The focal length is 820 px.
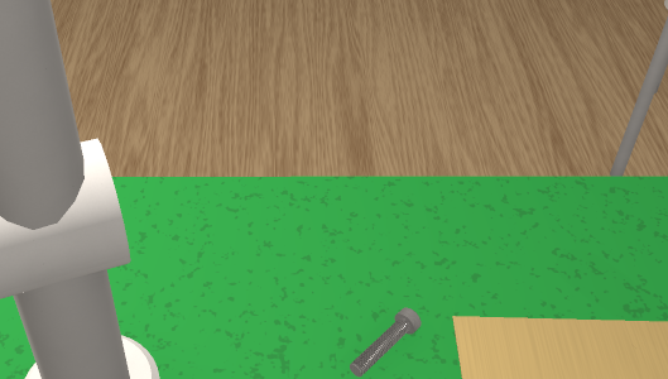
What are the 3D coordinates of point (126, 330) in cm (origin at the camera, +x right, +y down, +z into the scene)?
(-13.2, 9.0, 51.4)

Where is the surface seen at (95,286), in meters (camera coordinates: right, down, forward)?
(-0.111, 0.045, 0.372)

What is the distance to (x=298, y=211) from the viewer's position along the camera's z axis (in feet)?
1.97

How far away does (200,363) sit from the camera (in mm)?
500

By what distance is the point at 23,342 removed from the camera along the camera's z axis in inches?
19.80

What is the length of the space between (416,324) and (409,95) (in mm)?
1664

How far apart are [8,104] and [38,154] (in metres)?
0.03

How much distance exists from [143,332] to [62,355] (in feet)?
0.42

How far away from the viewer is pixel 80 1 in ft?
7.94

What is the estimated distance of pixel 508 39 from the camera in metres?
2.35

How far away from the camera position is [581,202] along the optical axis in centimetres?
62.1

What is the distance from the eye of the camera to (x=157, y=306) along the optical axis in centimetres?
53.0

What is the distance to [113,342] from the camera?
1.334 ft

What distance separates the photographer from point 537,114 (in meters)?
2.10

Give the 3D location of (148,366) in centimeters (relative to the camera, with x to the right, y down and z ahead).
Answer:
(-10.4, 10.0, 45.5)
